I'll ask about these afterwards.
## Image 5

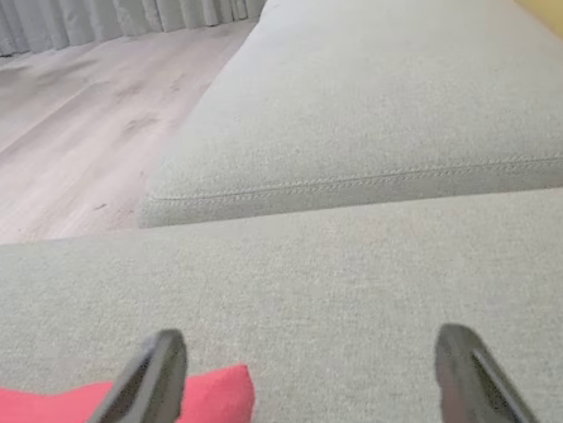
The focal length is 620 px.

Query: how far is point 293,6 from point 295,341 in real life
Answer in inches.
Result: approximately 48.3 inches
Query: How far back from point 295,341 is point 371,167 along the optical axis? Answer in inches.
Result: approximately 12.0 inches
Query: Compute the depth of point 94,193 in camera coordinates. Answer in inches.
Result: approximately 65.1 inches
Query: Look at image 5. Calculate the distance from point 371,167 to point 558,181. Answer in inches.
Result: approximately 6.8 inches
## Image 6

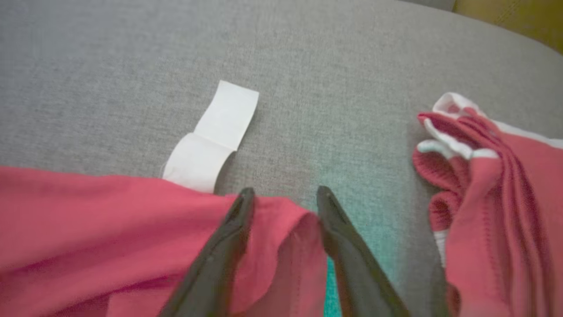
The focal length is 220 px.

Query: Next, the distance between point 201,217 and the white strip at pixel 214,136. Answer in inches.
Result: approximately 1.7 inches
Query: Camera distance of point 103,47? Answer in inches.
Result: approximately 5.1 inches
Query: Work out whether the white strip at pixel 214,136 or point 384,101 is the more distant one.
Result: point 384,101
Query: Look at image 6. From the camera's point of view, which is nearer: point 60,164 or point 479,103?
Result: point 60,164
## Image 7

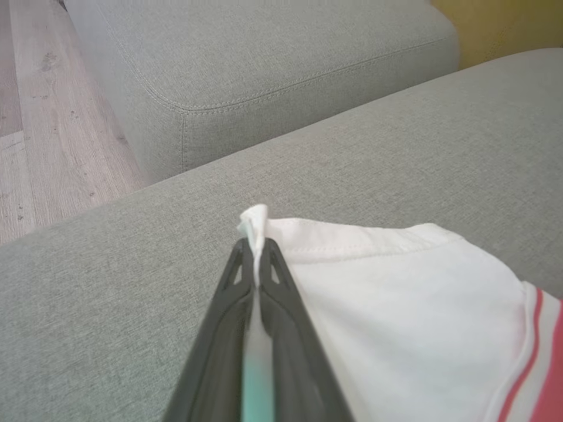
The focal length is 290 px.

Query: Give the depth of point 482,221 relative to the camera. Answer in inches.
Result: approximately 7.6 inches
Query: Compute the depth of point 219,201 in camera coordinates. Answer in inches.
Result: approximately 7.9 inches
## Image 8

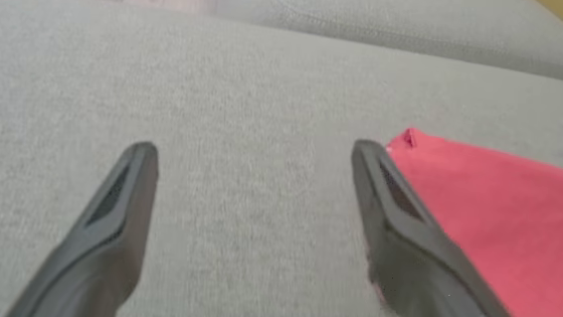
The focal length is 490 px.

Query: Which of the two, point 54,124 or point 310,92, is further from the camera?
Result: point 310,92
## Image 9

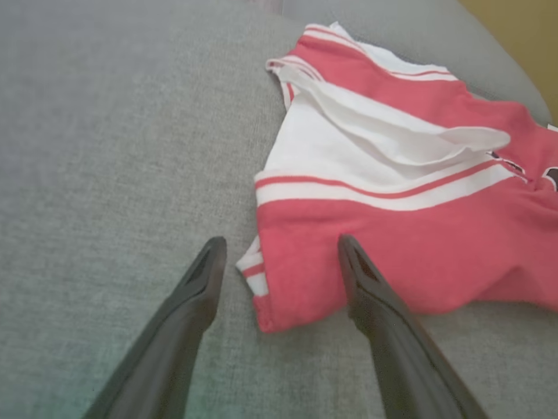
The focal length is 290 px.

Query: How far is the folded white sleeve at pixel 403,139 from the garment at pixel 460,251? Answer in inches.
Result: approximately 2.6 inches
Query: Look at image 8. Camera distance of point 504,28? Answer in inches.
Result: approximately 27.7 inches
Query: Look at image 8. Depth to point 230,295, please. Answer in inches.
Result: approximately 8.3 inches
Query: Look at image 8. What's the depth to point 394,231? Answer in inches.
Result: approximately 3.3 inches
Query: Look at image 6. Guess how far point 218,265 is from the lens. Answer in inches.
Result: approximately 2.7 inches
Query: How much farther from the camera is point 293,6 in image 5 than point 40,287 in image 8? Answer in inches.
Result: 53.3 inches
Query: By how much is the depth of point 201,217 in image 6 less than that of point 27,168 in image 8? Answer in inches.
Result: 5.3 inches
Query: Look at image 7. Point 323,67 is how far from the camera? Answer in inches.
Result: approximately 15.0 inches
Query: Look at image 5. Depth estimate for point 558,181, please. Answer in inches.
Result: approximately 22.7 inches
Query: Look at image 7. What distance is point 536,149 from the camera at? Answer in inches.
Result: approximately 9.7 inches
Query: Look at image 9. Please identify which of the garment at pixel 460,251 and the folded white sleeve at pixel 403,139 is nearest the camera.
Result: the garment
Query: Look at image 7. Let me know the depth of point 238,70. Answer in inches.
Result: approximately 13.6 inches
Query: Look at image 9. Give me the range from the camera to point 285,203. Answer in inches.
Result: approximately 4.6 inches
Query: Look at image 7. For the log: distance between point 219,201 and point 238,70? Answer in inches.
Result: approximately 8.6 inches
